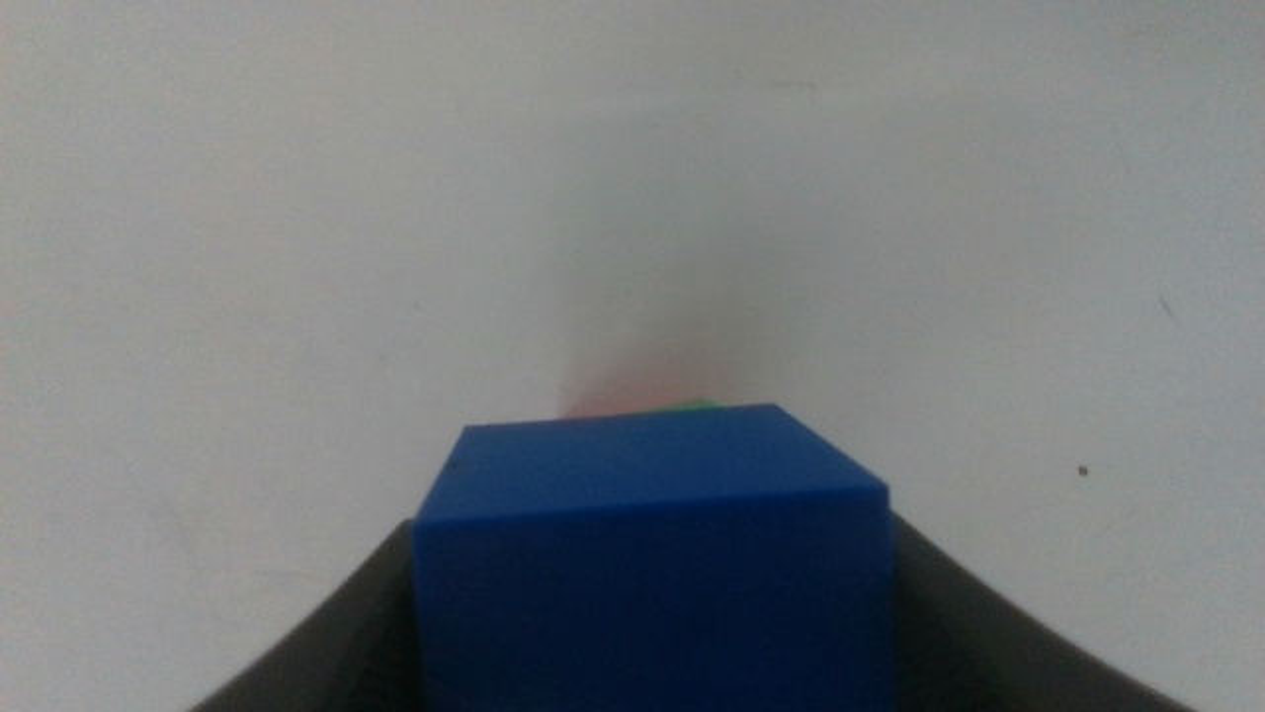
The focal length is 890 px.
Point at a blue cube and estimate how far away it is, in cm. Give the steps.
Location: (653, 550)
Edge pixels: (414, 558), (892, 558)
Size in pixels = 892 - 414 = 478 px
Actual size ≈ 5.6 cm
Depth = focal length * actual size / size in pixels = 890 * 5.6 / 478 = 10.4 cm
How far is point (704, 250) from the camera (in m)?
0.277
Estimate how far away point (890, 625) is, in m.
0.102
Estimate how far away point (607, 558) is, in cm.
10.2
